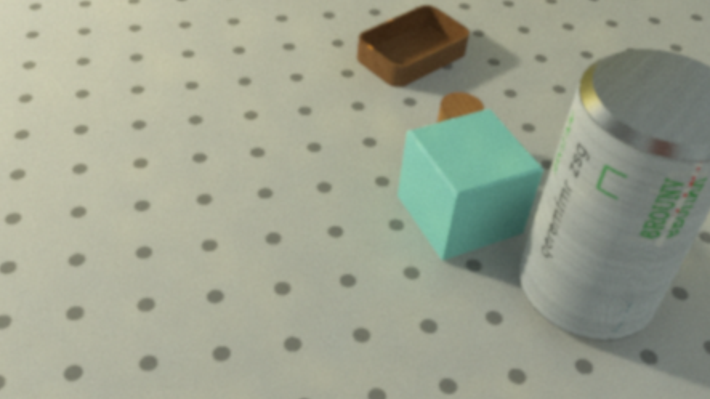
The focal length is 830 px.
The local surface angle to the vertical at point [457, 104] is 90 deg.
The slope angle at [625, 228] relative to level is 90 deg.
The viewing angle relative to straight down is 44 deg.
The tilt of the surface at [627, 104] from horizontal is 0 deg.
